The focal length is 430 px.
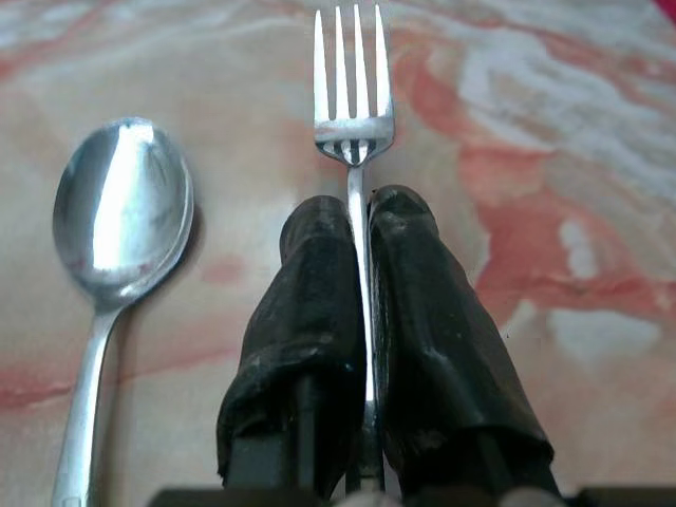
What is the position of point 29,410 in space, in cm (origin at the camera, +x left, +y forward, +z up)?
(7.2, 10.0, -3.8)

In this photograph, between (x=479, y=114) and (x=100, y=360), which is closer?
(x=100, y=360)

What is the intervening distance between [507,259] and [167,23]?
0.623ft

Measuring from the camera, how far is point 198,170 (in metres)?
0.149

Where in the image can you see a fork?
(355, 130)

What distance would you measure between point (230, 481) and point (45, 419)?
2.37 inches

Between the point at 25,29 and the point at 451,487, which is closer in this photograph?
the point at 451,487

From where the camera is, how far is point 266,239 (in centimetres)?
13.3

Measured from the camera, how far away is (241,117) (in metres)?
0.169

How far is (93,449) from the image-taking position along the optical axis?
96 millimetres

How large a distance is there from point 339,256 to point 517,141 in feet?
0.442

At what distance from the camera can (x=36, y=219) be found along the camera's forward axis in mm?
131

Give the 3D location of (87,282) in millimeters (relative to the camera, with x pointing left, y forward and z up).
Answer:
(66, 113, -9)

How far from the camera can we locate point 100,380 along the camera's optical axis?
4.11 inches

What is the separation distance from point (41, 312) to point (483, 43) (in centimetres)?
22.2

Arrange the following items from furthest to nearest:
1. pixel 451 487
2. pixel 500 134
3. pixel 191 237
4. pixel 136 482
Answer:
pixel 500 134
pixel 191 237
pixel 136 482
pixel 451 487

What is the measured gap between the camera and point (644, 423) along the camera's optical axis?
0.366 feet

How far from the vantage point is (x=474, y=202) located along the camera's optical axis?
15.2 centimetres
